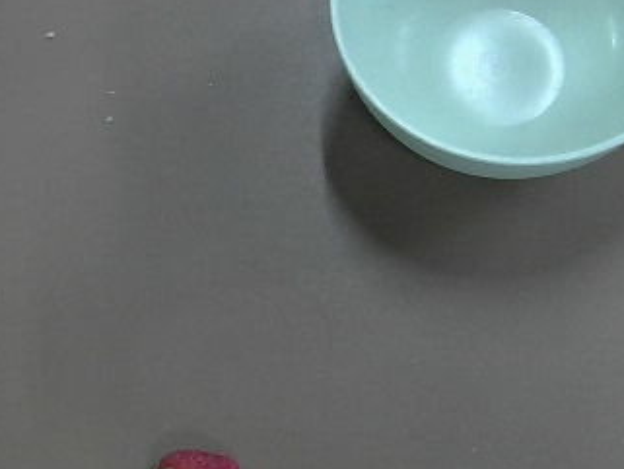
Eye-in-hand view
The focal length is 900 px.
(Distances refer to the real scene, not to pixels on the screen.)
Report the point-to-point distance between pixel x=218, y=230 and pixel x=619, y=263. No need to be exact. Roughly 16 cm in a straight line.
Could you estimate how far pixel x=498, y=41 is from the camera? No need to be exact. 38 cm.
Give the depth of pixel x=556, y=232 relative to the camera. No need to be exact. Its depth is about 36 cm.
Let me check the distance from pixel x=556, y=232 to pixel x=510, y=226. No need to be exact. Best guess: 2 cm.
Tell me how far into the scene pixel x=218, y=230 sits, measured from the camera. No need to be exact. 37 cm from the camera.
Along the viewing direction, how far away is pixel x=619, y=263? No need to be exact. Somewhere near 35 cm.
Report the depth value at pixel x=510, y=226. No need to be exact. 36 cm, roughly.
